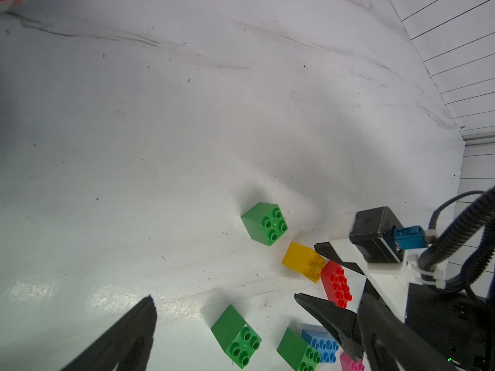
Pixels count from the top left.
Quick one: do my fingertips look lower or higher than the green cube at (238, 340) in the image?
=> higher
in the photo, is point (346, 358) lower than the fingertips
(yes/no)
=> yes
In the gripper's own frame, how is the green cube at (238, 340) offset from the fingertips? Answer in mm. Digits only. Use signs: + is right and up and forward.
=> -9, -134, 58
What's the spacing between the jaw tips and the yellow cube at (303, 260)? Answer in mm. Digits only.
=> 186
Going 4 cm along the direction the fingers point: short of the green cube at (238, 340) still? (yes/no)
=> yes
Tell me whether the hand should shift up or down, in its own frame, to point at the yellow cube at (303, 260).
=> down
